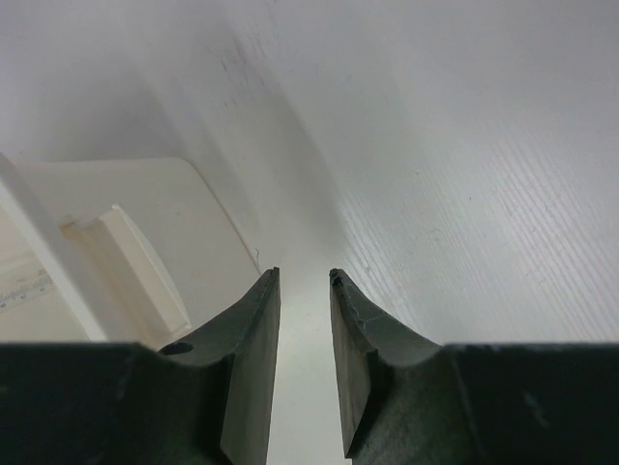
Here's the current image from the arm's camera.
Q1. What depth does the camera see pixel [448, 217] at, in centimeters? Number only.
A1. 28

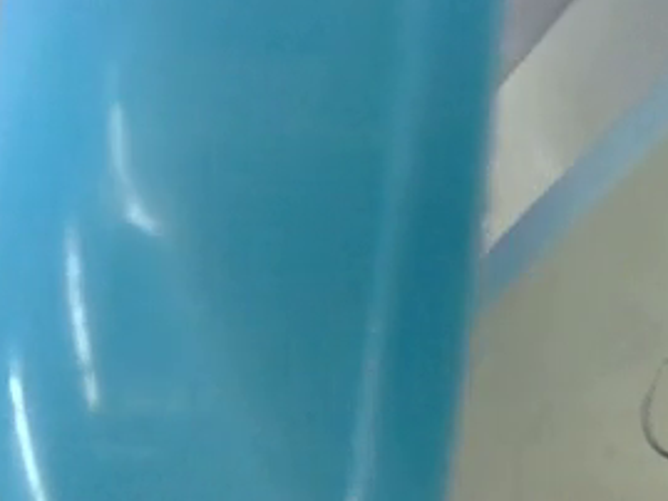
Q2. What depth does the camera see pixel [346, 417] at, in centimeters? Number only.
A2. 7

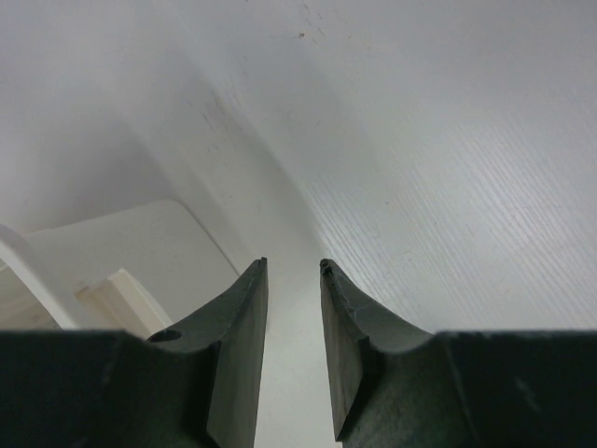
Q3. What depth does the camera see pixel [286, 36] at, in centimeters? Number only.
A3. 29

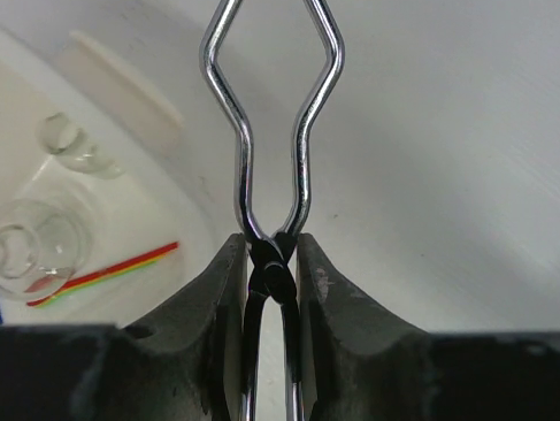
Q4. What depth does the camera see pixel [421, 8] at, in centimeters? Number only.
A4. 35

